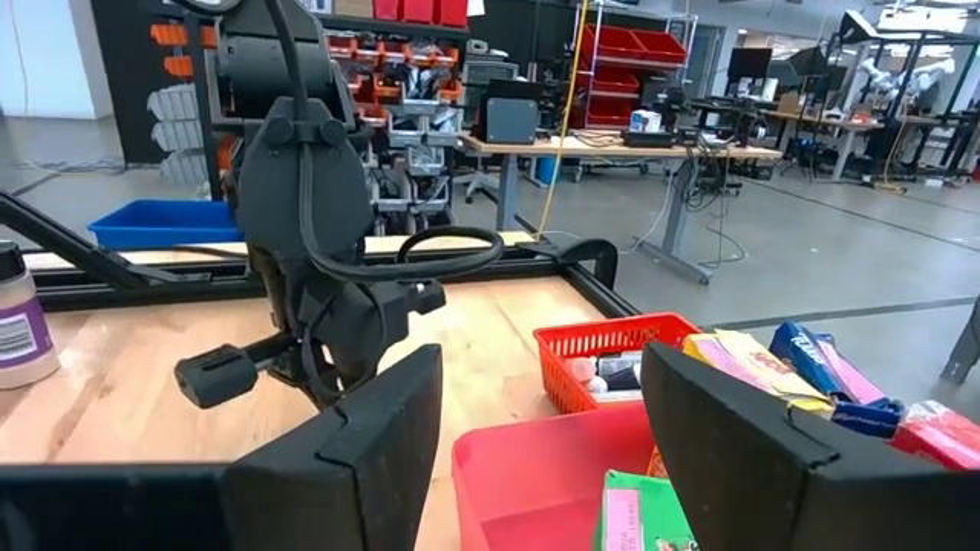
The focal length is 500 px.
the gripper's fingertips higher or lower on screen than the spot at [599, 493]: Higher.
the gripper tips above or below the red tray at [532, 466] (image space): Above.
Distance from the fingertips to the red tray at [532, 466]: 22.0 centimetres.
